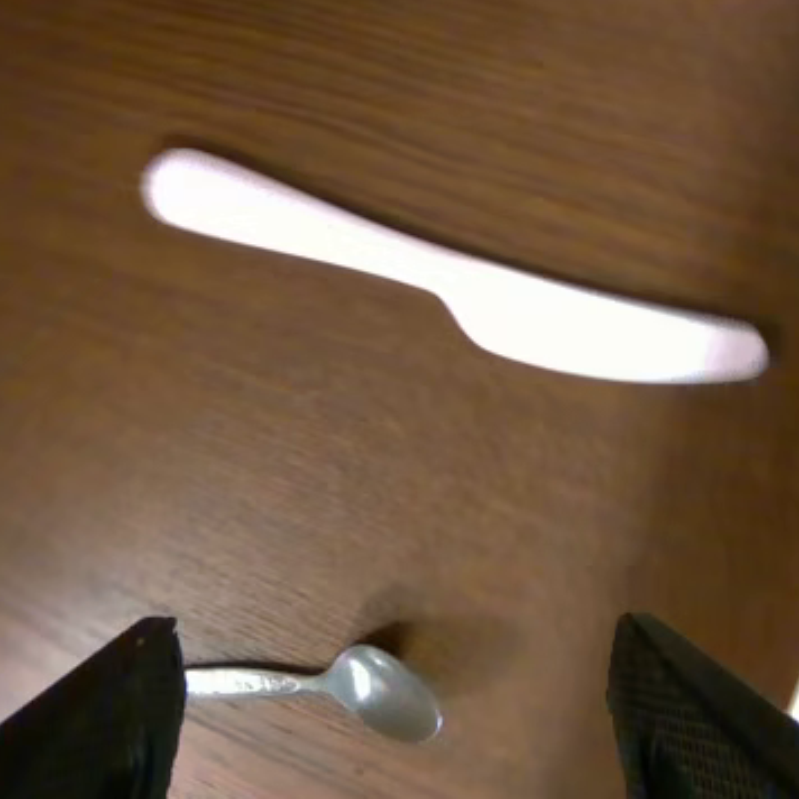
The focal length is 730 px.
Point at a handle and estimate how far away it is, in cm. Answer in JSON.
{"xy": [207, 194], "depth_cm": 21.6}
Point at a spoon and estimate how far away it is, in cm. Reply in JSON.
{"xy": [378, 687], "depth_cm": 22.1}
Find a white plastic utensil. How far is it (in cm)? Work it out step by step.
Position in the image: (582, 331)
Edge pixels: (143, 188), (747, 378)
Size in pixels = √((747 − 143)² + (378 − 188)²) = 633 px
True size ≈ 18.0 cm
Distance = focal length × true size / size in pixels = 730 × 18.0 / 633 = 20.8 cm
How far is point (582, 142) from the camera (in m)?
0.19
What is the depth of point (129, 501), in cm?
23.8
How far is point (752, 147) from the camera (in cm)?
17.6
